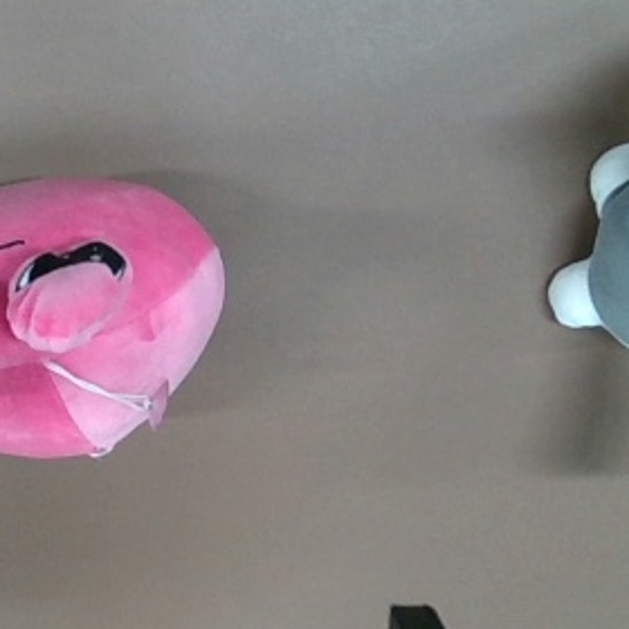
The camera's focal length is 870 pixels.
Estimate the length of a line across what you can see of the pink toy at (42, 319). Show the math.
Physical size ~ 14.1 cm
Opposite edges: (36, 457), (49, 181)
Size in the image = sqrt((49 - 36)**2 + (457 - 181)**2) = 276 px
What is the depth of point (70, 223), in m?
0.397
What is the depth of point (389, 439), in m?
0.561
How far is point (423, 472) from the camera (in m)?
0.568
